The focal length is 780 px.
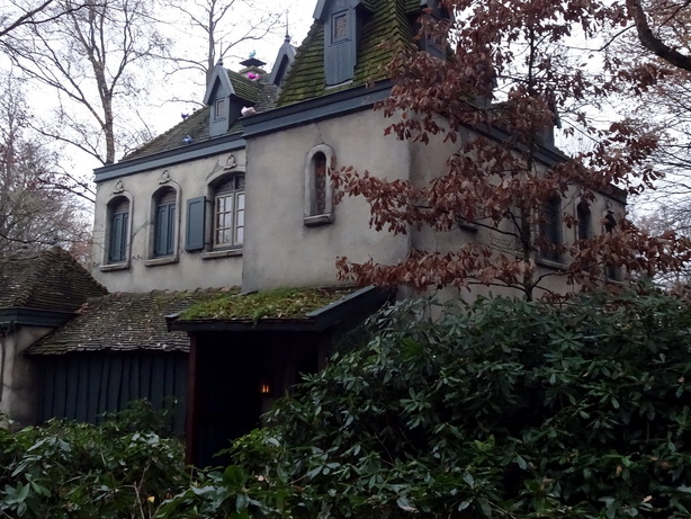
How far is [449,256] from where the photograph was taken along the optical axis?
907 centimetres

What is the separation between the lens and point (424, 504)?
365 cm

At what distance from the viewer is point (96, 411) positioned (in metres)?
15.0

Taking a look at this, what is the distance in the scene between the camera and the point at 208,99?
18.0m

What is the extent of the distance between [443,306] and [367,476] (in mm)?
2834

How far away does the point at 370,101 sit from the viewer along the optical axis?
12.2m

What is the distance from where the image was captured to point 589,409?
17.6ft

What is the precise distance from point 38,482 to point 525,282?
608 cm

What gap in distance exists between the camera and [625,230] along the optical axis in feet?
29.1

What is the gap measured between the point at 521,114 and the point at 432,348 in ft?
12.9

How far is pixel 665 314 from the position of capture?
19.0 ft

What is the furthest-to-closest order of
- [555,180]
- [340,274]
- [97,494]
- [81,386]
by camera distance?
[81,386] → [340,274] → [555,180] → [97,494]

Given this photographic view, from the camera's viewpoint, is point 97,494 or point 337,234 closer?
point 97,494

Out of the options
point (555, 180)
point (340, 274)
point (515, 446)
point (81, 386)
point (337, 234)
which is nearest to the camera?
point (515, 446)

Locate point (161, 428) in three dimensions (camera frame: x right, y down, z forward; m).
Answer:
(-3.14, 2.87, 13.28)

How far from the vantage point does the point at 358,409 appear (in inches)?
237

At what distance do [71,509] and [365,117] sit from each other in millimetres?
9518

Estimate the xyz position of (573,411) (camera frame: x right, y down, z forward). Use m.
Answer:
(1.45, 0.97, 5.25)

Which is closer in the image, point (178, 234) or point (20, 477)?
point (20, 477)

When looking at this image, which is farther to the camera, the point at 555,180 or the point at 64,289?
the point at 64,289

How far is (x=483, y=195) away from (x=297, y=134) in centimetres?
531

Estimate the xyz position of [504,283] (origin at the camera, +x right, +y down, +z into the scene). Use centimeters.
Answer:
(184, 26, 939)

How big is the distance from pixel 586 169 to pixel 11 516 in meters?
7.37
